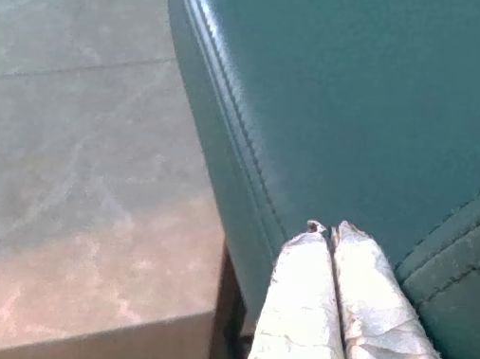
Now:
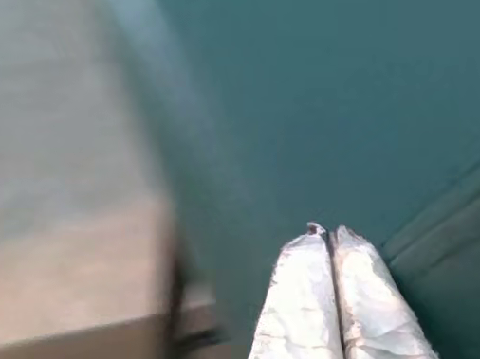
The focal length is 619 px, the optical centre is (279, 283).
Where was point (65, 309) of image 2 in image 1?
[117, 306]
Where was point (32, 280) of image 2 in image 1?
[84, 279]
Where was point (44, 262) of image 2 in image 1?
[95, 262]
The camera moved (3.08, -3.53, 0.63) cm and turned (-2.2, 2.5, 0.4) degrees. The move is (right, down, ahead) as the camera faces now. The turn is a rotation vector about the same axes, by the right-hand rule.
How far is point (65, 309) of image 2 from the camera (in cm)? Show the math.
Match in image 1: (117, 306)
Lens distortion: small
Without the rotation = (117, 306) rotated by (2.2, -2.5, -0.4) degrees = (88, 284)
Shift in y = 284 − 309 = -25 px
Pixels from centre = 284 − 283 = 1 px
Depth = (focal length × move down − pixels from centre × move ahead) ÷ shift = (619 × (-3.53) − 1 × 0.63) ÷ (-25) = (-2185.07 − 0.63) ÷ (-25) = -2185.7 ÷ (-25) = 87.4 cm
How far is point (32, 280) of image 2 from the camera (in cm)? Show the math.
Match in image 1: (84, 279)
Lens distortion: small
Without the rotation = (84, 279) rotated by (2.2, -2.5, -0.4) degrees = (54, 256)
Shift in y = 256 − 280 = -24 px
Pixels from centre = 256 − 283 = -27 px
Depth = (focal length × move down − pixels from centre × move ahead) ÷ shift = (619 × (-3.53) − (-27) × 0.63) ÷ (-24) = (-2185.07 − (-17.01)) ÷ (-24) = -2168.06 ÷ (-24) = 90.3 cm
